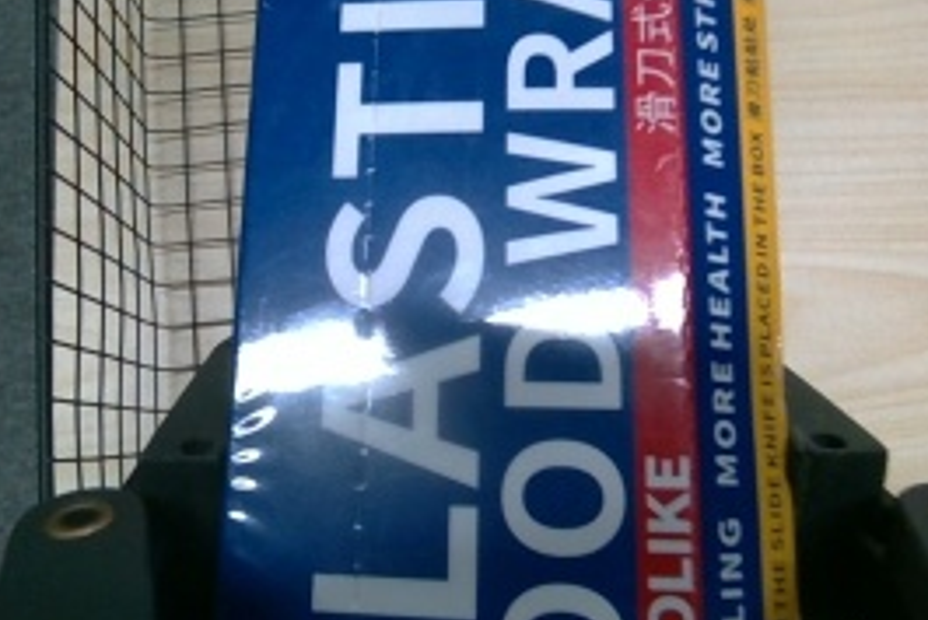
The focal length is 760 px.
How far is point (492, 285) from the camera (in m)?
0.074
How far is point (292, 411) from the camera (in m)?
0.074
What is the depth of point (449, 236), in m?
0.076
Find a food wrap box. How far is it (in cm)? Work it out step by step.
Location: (506, 548)
Edge pixels: (239, 329), (779, 329)
Size in the image = 779 - 239 = 540 px
Physical size: about 5.2 cm
Depth = focal length * physical size / size in the image = 760 * 5.2 / 540 = 7.3 cm
